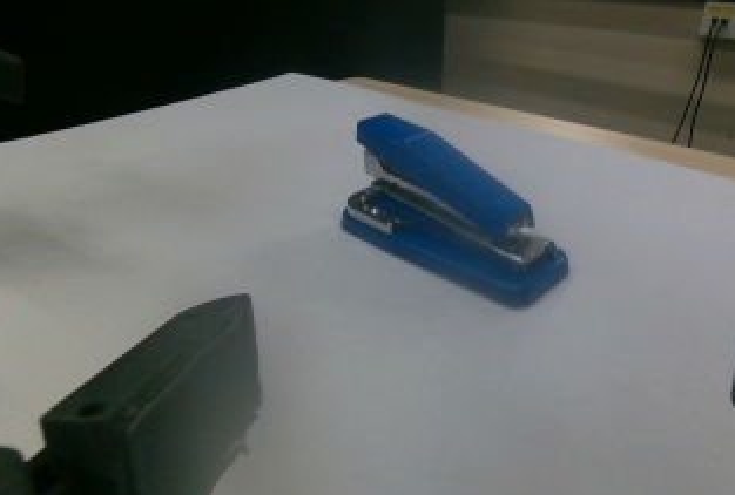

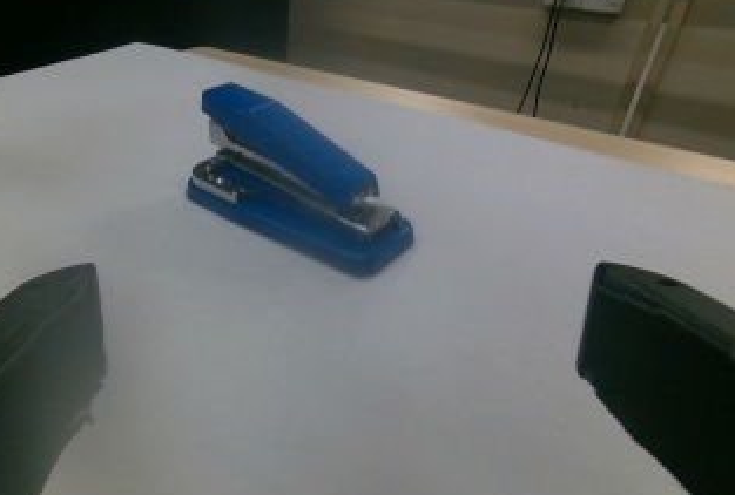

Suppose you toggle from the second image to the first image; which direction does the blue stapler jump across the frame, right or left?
Right
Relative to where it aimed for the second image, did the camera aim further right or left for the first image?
Left
